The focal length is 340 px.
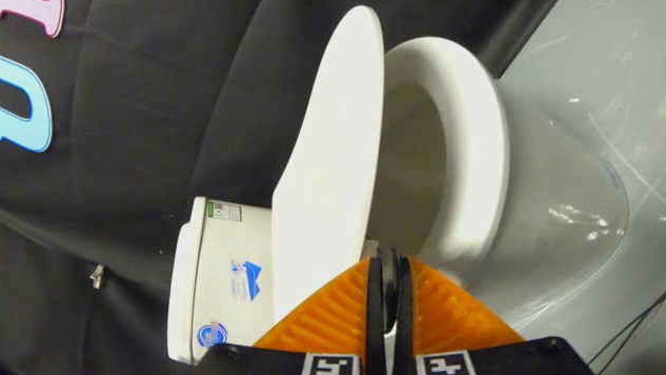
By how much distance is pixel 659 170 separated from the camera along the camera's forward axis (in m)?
0.357

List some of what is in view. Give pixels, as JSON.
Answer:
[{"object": "glossy white ceramic bowl", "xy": [559, 205]}]

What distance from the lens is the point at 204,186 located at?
2.991ft

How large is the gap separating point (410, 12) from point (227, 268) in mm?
665

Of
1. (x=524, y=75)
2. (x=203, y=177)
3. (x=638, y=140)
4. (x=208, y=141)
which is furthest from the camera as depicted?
(x=203, y=177)

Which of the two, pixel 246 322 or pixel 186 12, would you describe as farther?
pixel 186 12

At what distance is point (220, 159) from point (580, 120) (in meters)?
0.819

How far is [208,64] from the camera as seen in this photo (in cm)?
66.0

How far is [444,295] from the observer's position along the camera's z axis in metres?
0.113

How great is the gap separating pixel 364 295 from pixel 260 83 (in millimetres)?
683

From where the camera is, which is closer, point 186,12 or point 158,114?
point 186,12

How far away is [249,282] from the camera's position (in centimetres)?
53.1

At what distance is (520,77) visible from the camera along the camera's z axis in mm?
656

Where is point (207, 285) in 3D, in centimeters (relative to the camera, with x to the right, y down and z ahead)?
(-19.8, 18.2, 50.0)

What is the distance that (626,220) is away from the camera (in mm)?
396

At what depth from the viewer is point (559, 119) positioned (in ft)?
1.806

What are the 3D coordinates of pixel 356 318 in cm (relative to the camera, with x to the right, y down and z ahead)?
(0.6, 5.0, 10.6)

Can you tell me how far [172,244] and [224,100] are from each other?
25.69 inches
